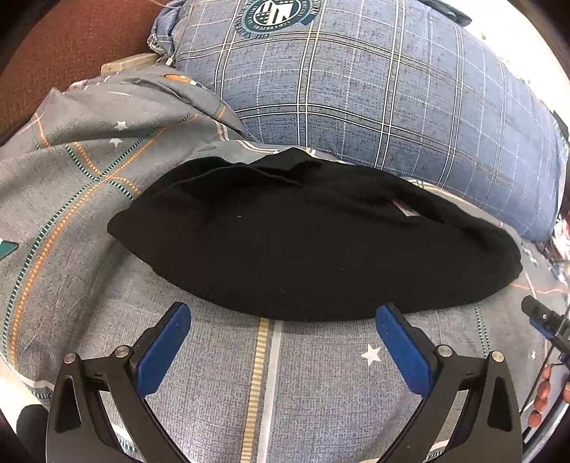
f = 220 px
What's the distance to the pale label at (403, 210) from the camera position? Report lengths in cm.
I'd say 25.6cm.
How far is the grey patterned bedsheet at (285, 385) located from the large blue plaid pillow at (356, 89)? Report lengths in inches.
Just about 16.7in.
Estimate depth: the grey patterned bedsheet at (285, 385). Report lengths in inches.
Depth: 4.8in.
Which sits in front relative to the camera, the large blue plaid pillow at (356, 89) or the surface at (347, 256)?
Pretty sure it's the surface at (347, 256).
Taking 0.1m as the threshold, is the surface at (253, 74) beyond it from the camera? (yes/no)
yes
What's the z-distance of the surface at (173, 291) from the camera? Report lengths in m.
Its depth is about 0.159m.
